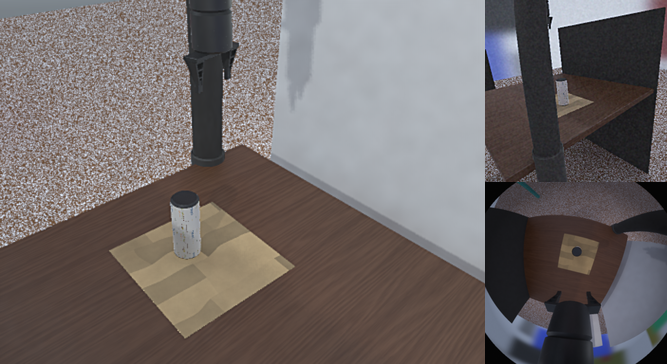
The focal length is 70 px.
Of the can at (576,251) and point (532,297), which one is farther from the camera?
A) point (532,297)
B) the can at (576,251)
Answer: A
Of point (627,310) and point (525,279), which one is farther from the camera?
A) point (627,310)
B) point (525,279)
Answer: B
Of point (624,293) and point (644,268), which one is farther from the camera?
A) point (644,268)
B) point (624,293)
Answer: B
